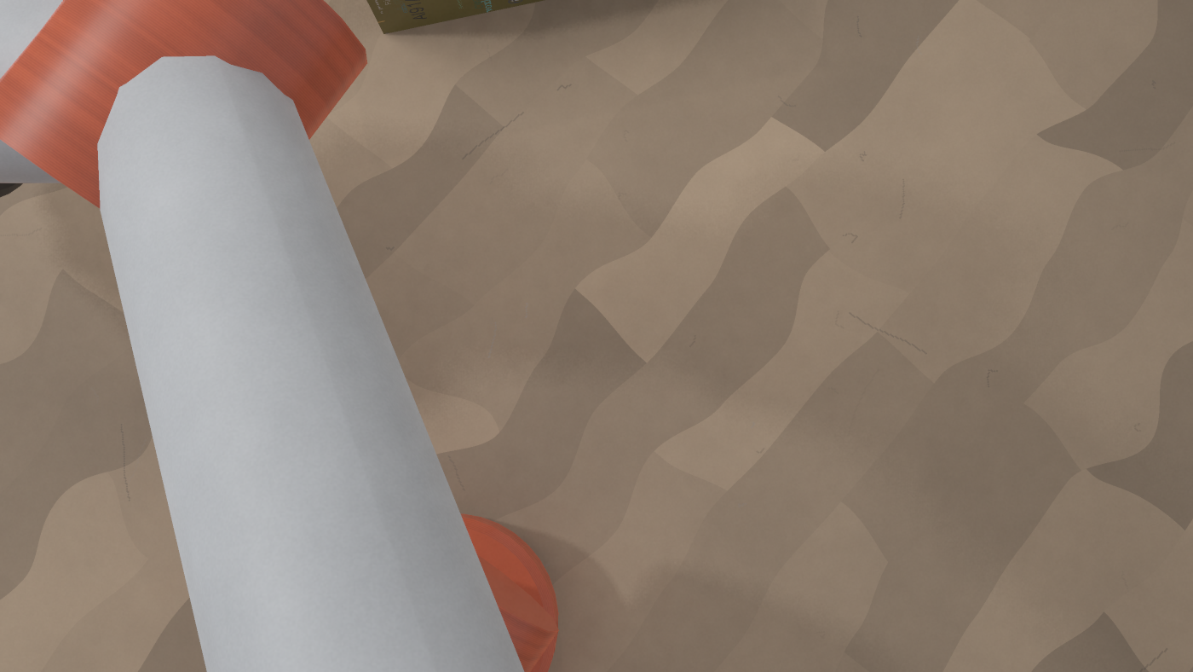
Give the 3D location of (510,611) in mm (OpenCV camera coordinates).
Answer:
(-29, 91, 343)

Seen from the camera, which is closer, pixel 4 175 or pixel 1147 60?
pixel 4 175

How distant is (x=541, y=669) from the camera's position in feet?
1.456

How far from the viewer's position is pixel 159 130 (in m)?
0.255

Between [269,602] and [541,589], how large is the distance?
27.0 centimetres

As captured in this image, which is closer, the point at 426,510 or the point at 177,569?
the point at 426,510

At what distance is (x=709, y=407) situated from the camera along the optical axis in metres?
0.492

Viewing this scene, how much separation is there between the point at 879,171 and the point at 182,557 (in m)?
0.390

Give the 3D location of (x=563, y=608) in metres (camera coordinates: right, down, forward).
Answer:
(-0.015, 0.126, 0.480)

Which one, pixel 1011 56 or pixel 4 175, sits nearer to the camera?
pixel 4 175

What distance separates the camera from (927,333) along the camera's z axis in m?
0.496

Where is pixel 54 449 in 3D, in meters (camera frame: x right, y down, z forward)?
(-0.258, 0.054, 0.492)

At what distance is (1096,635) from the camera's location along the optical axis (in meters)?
0.477

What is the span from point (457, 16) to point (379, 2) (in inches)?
1.77

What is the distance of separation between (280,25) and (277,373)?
0.375ft

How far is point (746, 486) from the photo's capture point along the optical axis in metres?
0.487

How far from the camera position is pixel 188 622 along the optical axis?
1.578 ft

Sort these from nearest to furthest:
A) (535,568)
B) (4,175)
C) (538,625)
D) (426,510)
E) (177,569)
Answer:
1. (426,510)
2. (4,175)
3. (538,625)
4. (535,568)
5. (177,569)

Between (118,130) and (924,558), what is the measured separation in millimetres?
384

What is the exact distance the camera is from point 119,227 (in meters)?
0.250

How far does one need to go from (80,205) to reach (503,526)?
26.1cm

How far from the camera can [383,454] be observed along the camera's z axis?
21.0cm

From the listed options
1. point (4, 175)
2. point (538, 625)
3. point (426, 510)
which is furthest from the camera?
point (538, 625)
